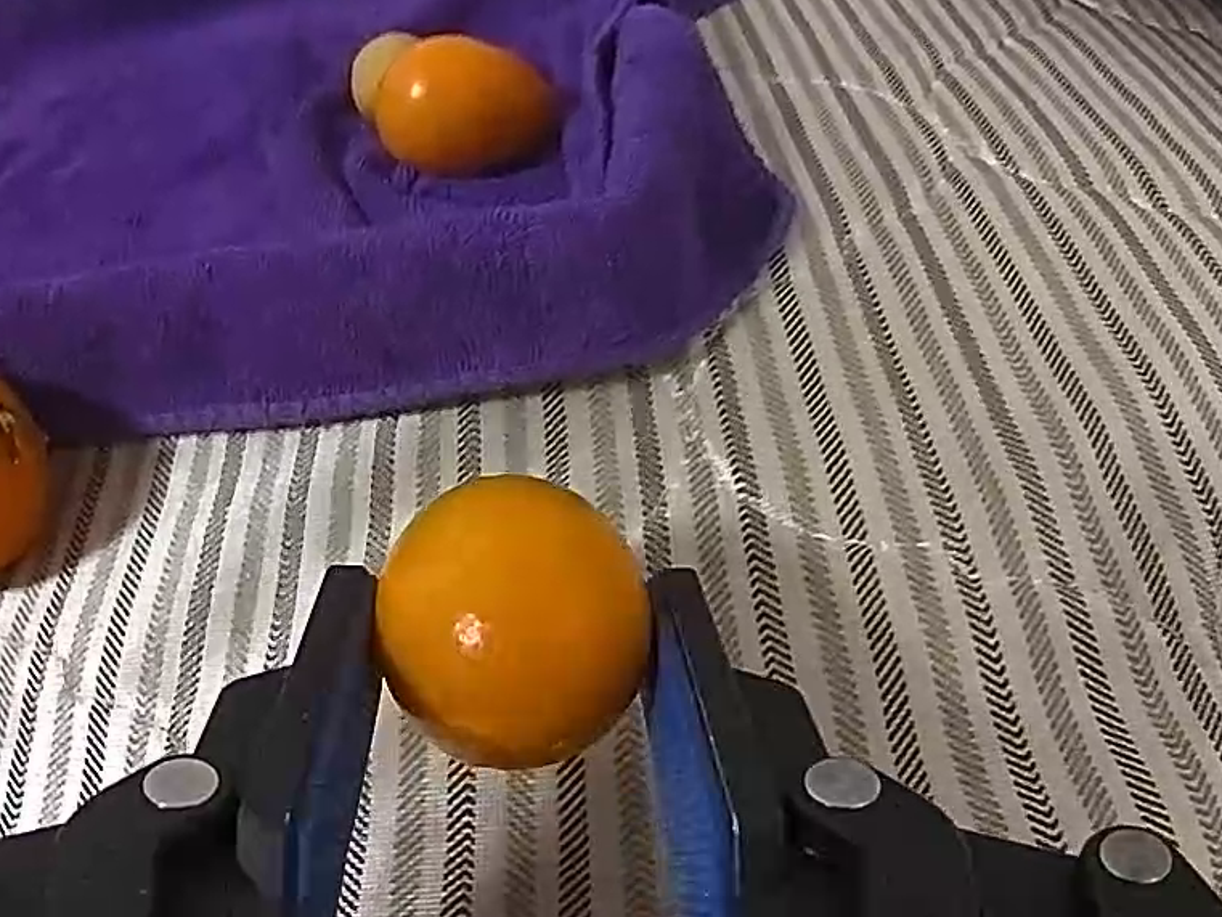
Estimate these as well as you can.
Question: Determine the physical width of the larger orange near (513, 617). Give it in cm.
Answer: Roughly 3.1 cm.

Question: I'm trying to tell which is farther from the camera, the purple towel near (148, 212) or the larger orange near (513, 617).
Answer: The purple towel is the more distant one.

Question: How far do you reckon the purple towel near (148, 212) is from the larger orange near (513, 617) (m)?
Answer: Straight line: 0.190 m.

